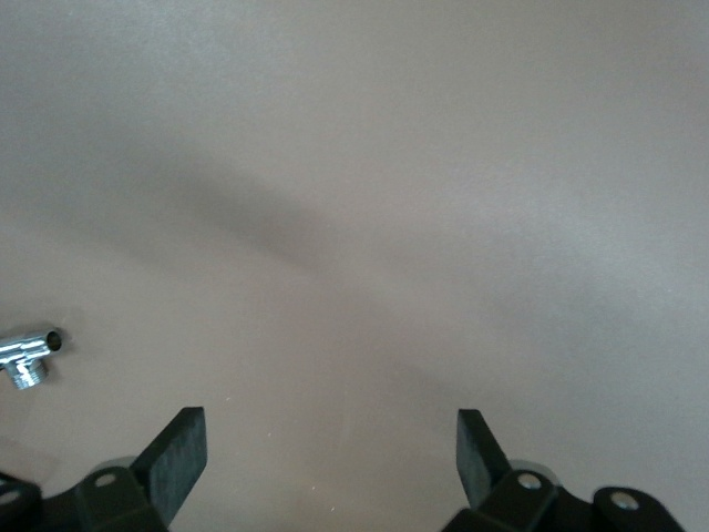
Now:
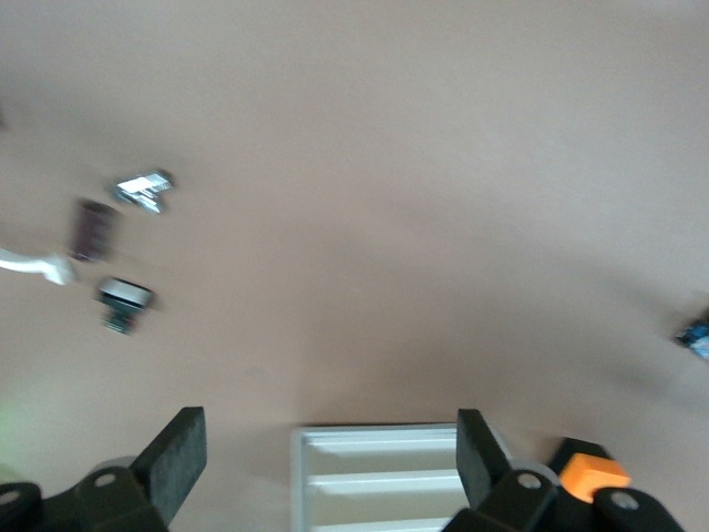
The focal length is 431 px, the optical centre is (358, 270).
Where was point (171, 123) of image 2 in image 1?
[66, 264]
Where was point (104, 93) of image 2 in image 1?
out of view
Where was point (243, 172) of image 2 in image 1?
[169, 337]
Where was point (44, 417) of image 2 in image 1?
out of view
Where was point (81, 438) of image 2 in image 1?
out of view
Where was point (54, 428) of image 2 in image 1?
out of view
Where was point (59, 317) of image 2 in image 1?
out of view
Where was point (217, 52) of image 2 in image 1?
[137, 170]
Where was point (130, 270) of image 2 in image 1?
out of view
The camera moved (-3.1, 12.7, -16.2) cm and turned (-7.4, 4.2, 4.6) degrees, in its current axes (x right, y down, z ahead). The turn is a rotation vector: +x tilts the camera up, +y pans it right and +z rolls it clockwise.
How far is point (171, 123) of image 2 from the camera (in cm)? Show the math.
Match in image 1: (66, 264)
Lens distortion: small
Corrected for the turn = (66, 264) rotated by (7.4, -4.2, -4.6) degrees = (13, 232)
Parallax in x = 13 - 171 = -158 px
Pixels from centre = 13 - 358 = -345 px
Depth = (focal length * move right - pixels from centre * move ahead) / parallax = (431 * (-3.1) - (-345) * (-16.2)) / (-158) = (-1336.1 - 5589) / (-158) = -6925.1 / (-158) = 43.8 cm
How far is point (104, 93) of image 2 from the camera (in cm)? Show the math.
Match in image 1: out of view, so can't triangulate
Depth ~ 42.2 cm
